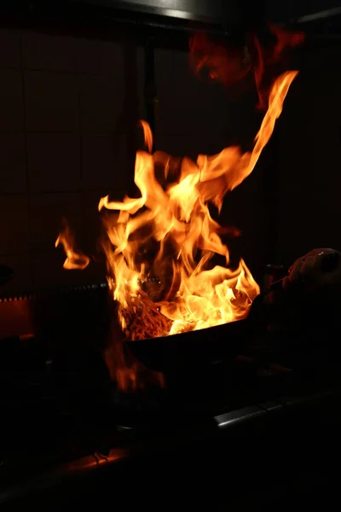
Query: How far off is the metal frying pan seen at (x=210, y=336) from whoever took this picture?
Result: I'd estimate 1.68 m.
